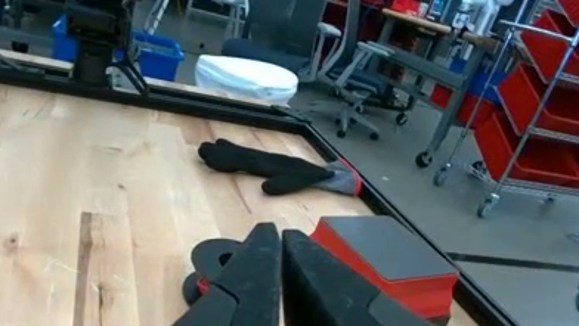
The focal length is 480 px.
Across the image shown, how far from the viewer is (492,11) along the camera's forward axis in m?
3.265

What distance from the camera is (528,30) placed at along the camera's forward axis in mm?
2941

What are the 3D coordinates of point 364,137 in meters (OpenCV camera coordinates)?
(0.567, -0.197, 3.842)

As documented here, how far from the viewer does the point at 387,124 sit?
14.495 feet

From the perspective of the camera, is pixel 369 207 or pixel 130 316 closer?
pixel 130 316

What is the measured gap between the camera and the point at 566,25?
2.863 metres

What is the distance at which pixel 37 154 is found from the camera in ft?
1.599

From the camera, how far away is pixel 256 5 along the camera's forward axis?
10.298 feet

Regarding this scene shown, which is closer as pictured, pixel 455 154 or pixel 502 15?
pixel 502 15

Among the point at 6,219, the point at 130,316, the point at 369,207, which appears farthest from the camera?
the point at 369,207

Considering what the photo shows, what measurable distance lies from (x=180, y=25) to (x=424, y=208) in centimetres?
327.9

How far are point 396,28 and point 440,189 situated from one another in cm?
153.4

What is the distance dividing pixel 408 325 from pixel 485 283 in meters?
2.406

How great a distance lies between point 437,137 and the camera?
11.721 feet

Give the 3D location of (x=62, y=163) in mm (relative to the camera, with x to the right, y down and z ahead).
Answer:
(-244, 0, 489)

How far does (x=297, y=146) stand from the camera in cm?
78.2

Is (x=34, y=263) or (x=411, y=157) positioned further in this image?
(x=411, y=157)

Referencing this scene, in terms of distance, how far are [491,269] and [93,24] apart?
7.400 ft

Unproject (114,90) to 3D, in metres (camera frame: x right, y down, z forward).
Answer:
(-0.266, -0.110, 0.700)

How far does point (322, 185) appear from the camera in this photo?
0.646m

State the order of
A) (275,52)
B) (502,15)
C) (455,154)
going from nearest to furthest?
(275,52), (502,15), (455,154)

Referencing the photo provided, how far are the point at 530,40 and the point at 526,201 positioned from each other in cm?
121.7

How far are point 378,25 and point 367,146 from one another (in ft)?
3.675
